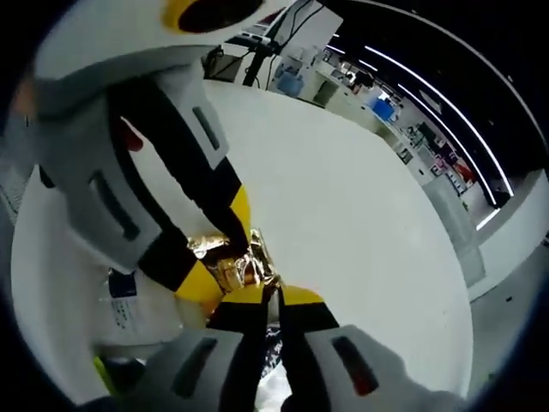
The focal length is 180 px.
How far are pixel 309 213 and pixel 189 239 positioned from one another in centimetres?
12.4

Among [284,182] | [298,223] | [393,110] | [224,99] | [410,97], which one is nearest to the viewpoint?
[298,223]

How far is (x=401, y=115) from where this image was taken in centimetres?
384.6

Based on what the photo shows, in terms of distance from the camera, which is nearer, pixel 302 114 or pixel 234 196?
pixel 234 196

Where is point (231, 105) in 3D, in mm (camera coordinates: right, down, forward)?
(-72, -174, 272)

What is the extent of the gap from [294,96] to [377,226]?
131.08 inches

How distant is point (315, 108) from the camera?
1.560 feet

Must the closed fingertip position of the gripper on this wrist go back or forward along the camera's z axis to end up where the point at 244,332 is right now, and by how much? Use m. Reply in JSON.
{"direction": "back", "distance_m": 0.070}

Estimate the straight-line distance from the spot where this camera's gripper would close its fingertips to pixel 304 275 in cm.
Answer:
2.4

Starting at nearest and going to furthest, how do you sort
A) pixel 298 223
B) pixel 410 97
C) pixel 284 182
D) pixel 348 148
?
1. pixel 298 223
2. pixel 284 182
3. pixel 348 148
4. pixel 410 97

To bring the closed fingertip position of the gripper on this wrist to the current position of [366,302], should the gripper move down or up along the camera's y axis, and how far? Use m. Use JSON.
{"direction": "down", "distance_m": 0.047}

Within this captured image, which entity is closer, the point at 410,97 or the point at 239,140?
the point at 239,140

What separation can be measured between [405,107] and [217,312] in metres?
6.061

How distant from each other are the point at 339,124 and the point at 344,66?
17.717 ft

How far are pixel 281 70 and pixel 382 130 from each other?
2212 millimetres

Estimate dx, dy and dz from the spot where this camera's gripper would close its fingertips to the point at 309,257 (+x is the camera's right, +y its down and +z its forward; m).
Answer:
(0.022, -0.008, 0.029)

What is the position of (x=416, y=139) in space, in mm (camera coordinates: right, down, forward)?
(3801, -1750, 3412)

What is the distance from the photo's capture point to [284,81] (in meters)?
2.754

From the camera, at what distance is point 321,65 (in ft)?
8.284

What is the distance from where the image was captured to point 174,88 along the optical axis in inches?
2.38

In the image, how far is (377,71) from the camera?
140.53 inches

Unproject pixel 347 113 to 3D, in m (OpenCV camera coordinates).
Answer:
(1.069, -1.311, 2.179)

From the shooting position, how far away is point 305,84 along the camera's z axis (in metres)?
2.809

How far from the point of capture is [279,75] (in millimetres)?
2843

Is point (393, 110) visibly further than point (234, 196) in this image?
Yes

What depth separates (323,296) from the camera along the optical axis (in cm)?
13.9

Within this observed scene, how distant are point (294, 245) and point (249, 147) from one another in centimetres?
13.3
